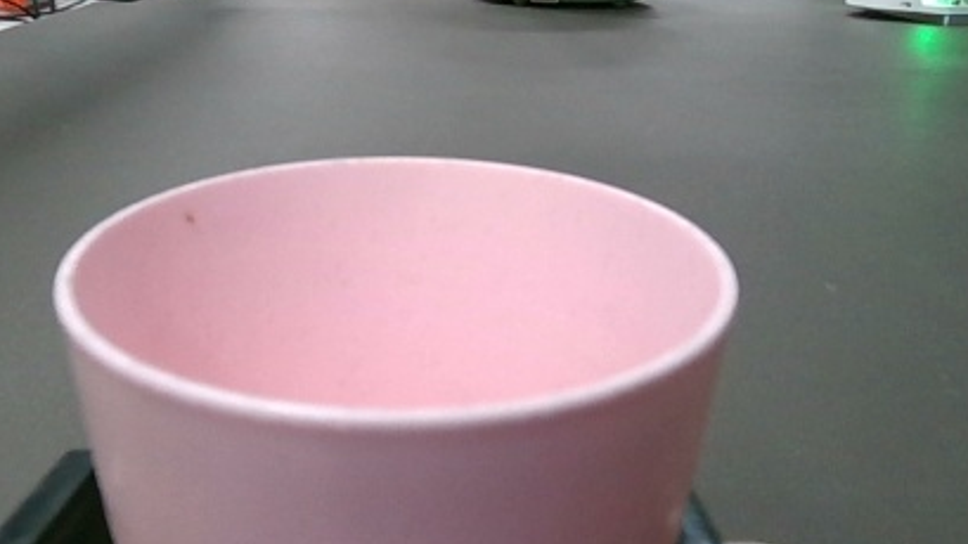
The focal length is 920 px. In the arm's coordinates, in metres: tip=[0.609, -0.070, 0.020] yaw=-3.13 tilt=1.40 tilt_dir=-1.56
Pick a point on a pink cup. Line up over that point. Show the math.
Pink cup: pixel (396, 393)
Where the gripper would land: (376, 512)
Gap right in the image ≈ 0.004 m
Gap up in the image ≈ -0.005 m (as if seen from straight overhead; perspective puts the point's pixel above the landing spot)
Image right, in the arm's axes = (cos(yaw), sin(yaw)) = (cos(-3.13), sin(-3.13)) = (-1.000, -0.012)
Image up, in the arm's axes = (-sin(yaw), cos(yaw)) = (0.012, -1.000)
Move = gap right · image right + gap up · image up = 0.004 · (-1.000, -0.012) + (-0.005) · (0.012, -1.000) = (-0.004, 0.005) m
Goal = tip + move = (0.609, -0.070) + (-0.004, 0.005) = (0.605, -0.065) m
Distance to move = √((-0.004)² + 0.005²) = 0.006 m
Lined up before moving (within 0.02 m)? 0.006 < 0.02, so yes
